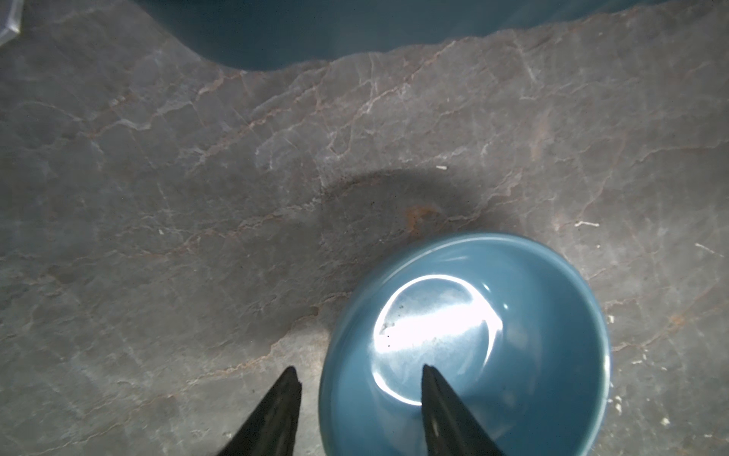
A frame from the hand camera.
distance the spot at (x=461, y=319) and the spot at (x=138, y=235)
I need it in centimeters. Roughly 16.2 cm in a straight line.
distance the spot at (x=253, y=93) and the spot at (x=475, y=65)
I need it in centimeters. Roughly 10.8 cm in a straight line.
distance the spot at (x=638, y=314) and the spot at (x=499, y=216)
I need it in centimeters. Roughly 11.1 cm in a straight line.
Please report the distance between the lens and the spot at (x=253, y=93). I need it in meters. Maybe 0.115 m.
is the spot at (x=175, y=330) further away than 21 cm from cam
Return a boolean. False
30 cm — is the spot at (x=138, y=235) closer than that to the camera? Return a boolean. True
